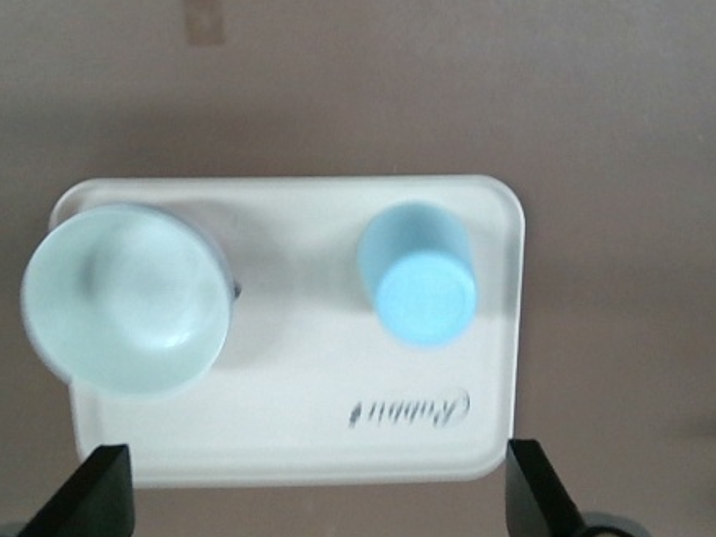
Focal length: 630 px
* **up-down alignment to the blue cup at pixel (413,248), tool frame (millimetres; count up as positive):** 28
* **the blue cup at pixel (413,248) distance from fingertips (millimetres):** 187
